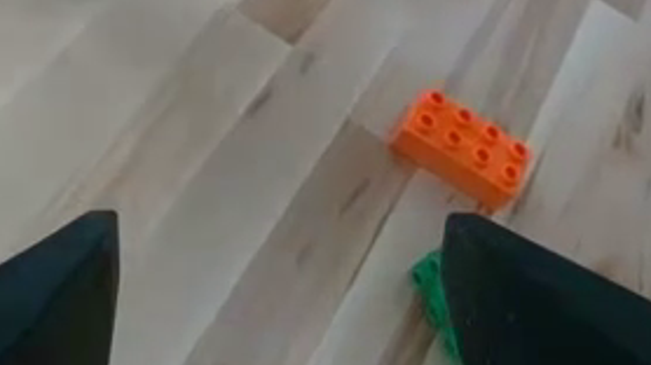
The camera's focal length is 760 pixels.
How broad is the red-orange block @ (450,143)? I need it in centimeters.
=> 3.5
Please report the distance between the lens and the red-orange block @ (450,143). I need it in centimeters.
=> 36.9
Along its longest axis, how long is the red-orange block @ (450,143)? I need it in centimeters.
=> 6.3
